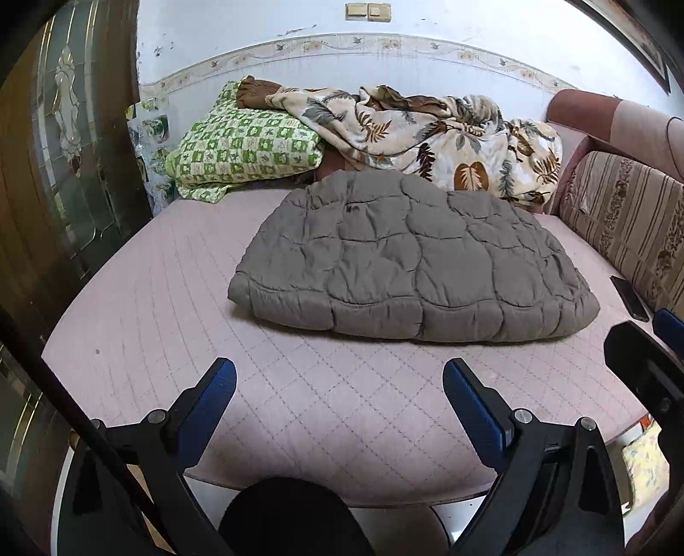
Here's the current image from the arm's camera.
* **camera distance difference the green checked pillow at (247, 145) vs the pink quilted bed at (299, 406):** 37.7 cm
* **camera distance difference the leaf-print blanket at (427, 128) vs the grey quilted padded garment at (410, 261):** 36.9 cm
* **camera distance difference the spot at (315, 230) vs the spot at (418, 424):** 12.7 cm
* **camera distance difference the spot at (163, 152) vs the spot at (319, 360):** 51.9 cm
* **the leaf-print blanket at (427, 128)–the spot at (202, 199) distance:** 72.6 cm
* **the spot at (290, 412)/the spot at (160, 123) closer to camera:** The spot at (290, 412)
